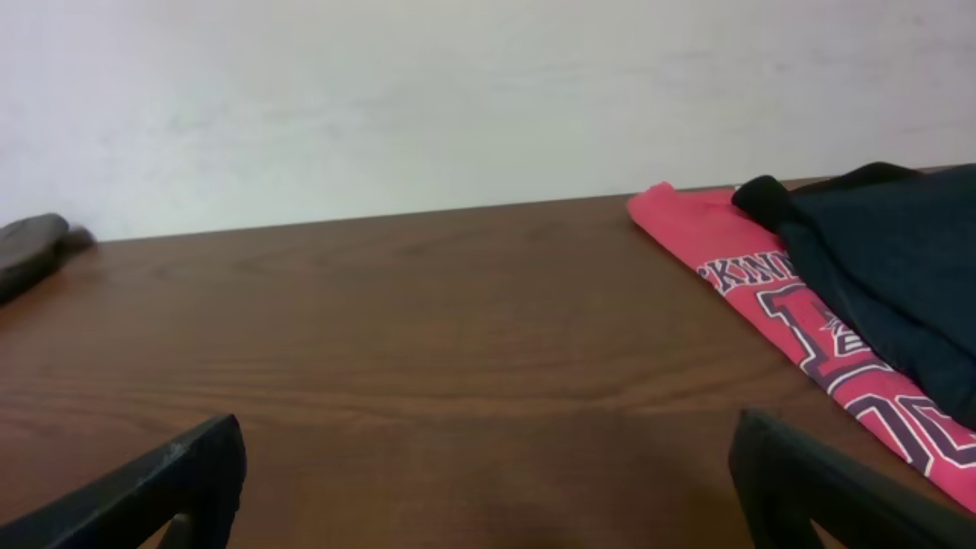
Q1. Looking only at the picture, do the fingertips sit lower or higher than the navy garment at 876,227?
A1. Lower.

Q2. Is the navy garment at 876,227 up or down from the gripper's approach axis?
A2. Down.

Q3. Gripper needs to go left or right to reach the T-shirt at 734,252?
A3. Right.

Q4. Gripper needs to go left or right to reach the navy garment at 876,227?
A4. Right.

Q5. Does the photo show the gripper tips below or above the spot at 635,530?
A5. Above.

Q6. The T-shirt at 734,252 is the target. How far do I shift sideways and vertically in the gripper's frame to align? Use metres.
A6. 0.227 metres right, then 0.100 metres down.

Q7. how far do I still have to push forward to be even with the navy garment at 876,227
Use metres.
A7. 0.298 metres.

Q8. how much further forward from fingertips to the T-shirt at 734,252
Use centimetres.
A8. 34.9 centimetres.

